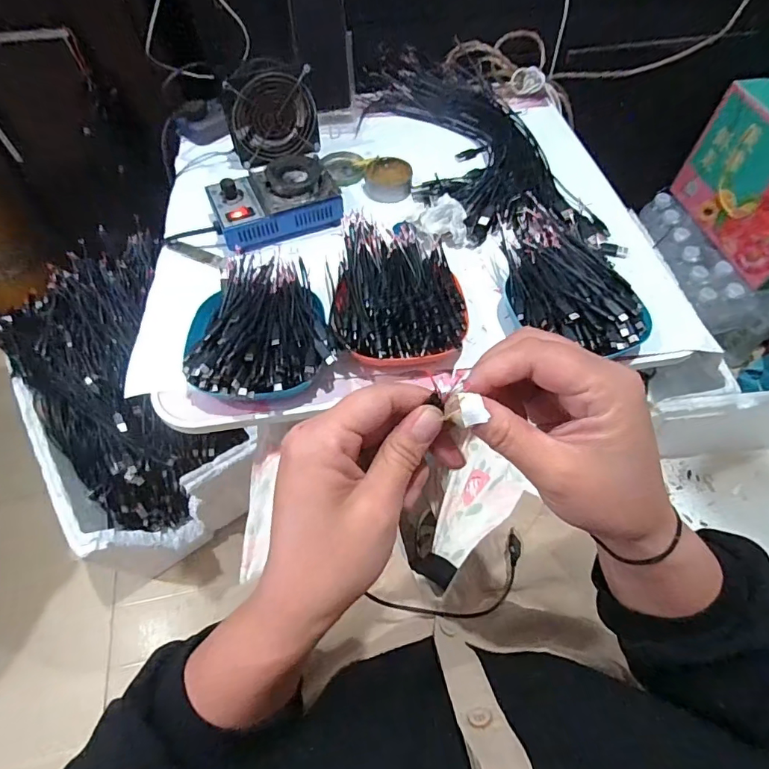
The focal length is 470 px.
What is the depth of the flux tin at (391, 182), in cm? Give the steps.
Edges: (363, 178), (412, 178)
Physical span ~ 6.6 cm
Span in the image = 412 - 363 = 49 px
Distance from the camera = focal length * physical span / span in the image = 470 * 6.6 / 49 = 63.3 cm
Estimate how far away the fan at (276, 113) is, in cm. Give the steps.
Edges: (257, 58), (284, 157)
Physical span ~ 13.7 cm
Span in the image = sqrt((284 - 257)**2 + (157 - 58)**2) = 103 px
Distance from the camera = focal length * physical span / span in the image = 470 * 13.7 / 103 = 62.5 cm
